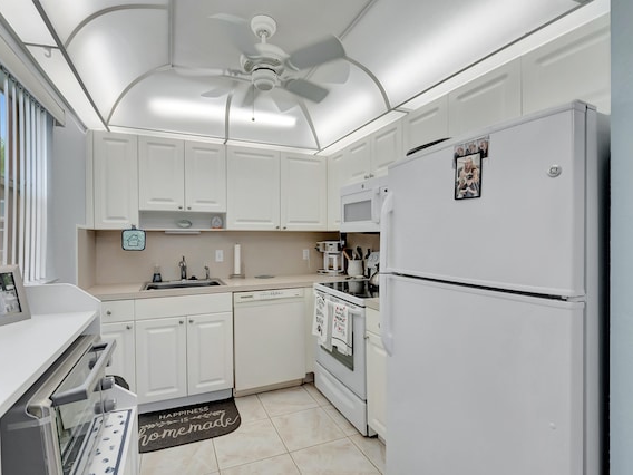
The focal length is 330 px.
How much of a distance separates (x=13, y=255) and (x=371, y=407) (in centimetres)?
214

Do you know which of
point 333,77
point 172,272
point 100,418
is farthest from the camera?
point 172,272

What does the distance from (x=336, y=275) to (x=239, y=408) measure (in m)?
1.47

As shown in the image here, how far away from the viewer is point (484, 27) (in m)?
1.52

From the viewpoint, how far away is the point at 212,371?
8.41 ft

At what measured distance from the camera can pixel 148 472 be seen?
6.01 feet

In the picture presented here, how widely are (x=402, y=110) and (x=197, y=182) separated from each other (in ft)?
5.70

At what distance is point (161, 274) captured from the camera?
9.51 feet

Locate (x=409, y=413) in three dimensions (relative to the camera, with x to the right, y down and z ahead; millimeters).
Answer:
(410, 776, 1452)

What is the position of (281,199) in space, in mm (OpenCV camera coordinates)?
(-336, -365, 3080)

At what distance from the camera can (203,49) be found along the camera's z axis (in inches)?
71.1

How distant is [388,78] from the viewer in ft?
6.71

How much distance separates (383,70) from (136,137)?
1.94 m

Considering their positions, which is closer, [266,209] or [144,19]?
[144,19]

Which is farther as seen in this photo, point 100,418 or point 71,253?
point 71,253

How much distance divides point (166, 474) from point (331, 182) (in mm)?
2509

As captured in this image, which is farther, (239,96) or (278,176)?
(278,176)

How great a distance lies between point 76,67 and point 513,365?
232cm

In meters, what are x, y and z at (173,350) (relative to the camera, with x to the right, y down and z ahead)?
(-1.09, 0.86, 2.45)

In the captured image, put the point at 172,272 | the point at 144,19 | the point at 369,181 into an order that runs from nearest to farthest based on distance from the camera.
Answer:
1. the point at 144,19
2. the point at 369,181
3. the point at 172,272

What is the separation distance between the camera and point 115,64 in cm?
186

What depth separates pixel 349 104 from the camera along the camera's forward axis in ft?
7.96

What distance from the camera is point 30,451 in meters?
0.66
